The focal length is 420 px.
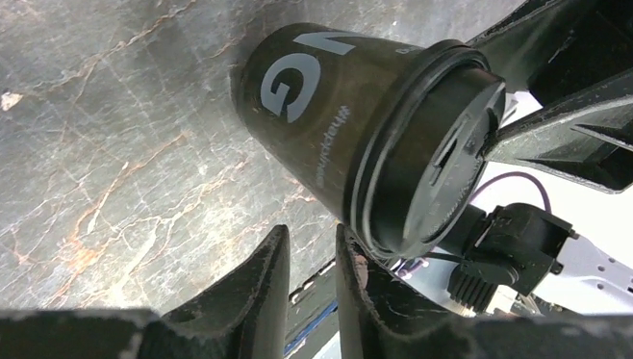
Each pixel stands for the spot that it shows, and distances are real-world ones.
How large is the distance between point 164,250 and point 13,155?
0.09 meters

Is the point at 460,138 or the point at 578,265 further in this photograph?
the point at 578,265

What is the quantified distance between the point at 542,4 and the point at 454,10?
185mm

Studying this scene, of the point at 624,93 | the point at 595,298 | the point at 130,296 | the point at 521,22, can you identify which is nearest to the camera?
the point at 624,93

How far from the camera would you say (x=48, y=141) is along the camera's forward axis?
146 mm

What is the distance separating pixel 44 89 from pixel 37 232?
0.06 meters

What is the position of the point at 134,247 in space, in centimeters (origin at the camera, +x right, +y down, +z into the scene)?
(-8.6, 3.2, 19.5)

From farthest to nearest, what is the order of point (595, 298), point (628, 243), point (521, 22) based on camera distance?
point (628, 243), point (595, 298), point (521, 22)

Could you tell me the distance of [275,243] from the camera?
0.396 ft

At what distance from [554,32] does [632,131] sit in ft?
0.19

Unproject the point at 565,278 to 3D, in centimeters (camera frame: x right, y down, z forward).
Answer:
(23.6, 9.4, 39.1)

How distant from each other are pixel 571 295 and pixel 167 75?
40.8 cm

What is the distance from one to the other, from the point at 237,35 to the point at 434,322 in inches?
6.43

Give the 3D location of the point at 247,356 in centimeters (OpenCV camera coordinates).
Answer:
(-1.0, 2.6, 6.2)

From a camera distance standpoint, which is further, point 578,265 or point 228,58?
point 578,265

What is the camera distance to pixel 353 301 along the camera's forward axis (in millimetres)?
85

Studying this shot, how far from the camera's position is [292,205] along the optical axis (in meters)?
0.29

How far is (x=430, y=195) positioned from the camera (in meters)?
0.14

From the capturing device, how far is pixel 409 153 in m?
0.13

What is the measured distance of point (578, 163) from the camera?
0.644ft

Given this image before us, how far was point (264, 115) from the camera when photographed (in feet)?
0.60

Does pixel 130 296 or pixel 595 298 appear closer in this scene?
pixel 130 296

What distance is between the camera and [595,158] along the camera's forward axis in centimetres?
19.9
